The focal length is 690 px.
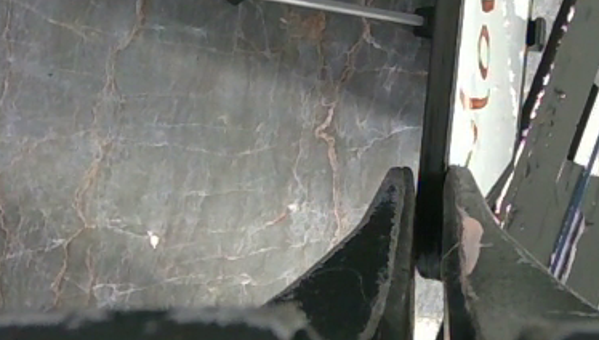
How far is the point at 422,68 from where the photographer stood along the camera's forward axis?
32.7 centimetres

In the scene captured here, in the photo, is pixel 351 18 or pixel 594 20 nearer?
pixel 351 18

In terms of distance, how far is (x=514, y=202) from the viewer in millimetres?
373

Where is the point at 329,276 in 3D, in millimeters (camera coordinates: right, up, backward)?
(4, -13, -92)

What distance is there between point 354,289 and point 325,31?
22.5 centimetres

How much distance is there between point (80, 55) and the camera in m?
0.257

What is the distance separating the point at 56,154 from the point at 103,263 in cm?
4.4

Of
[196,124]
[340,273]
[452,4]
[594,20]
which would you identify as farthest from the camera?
[594,20]

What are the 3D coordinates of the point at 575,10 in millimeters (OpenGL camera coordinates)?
(158, 91, -371)

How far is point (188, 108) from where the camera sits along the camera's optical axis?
0.914 ft

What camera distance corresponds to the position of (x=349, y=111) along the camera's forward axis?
12.30 inches

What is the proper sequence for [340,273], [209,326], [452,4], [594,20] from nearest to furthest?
[209,326] → [340,273] → [452,4] → [594,20]

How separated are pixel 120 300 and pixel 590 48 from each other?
281 mm

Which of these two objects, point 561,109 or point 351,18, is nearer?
point 351,18

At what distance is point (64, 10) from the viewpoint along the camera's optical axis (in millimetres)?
252

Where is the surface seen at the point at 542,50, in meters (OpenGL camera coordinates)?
(0.134, 0.065, -0.364)

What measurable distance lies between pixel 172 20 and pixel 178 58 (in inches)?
0.58

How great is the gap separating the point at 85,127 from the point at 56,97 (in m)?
0.014

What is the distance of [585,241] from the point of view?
404 mm

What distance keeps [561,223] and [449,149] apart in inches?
11.41

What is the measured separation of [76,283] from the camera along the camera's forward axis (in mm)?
273

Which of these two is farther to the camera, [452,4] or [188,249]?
[188,249]

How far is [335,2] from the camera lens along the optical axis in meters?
0.296
